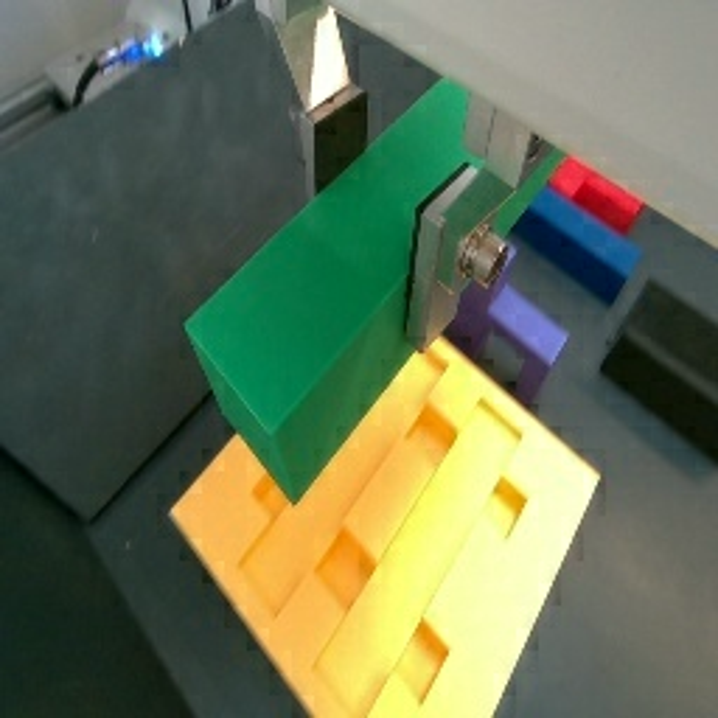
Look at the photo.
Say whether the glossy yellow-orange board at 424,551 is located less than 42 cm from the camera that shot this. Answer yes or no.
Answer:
Yes.
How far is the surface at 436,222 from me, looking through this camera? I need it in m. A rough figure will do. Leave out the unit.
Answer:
0.10
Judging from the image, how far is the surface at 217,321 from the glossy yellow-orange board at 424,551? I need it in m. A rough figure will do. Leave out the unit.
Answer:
0.25
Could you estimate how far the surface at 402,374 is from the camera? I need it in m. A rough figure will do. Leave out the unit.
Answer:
0.38
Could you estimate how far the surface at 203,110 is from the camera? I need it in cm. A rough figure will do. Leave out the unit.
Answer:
40
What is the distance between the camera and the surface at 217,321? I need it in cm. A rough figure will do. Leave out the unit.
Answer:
12
